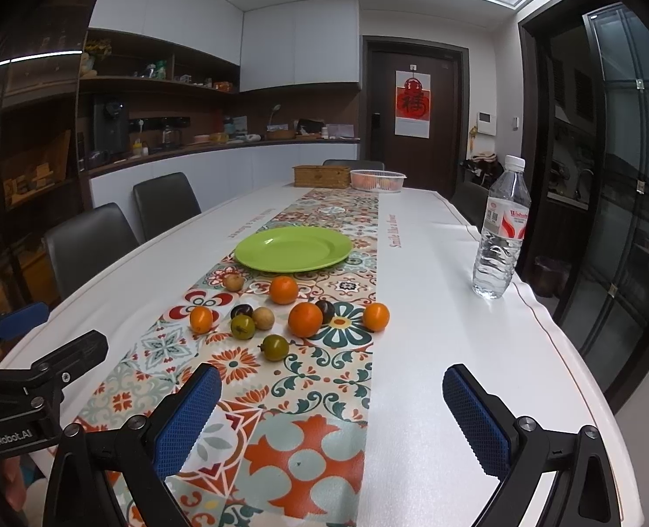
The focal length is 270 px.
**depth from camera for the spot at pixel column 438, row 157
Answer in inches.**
90.3 in

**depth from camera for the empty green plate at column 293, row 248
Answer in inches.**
20.7 in

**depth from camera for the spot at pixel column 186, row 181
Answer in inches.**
49.8 in

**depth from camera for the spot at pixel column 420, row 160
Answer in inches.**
92.6 in

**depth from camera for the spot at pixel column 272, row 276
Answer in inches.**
17.1 in

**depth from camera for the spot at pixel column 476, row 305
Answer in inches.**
13.9 in

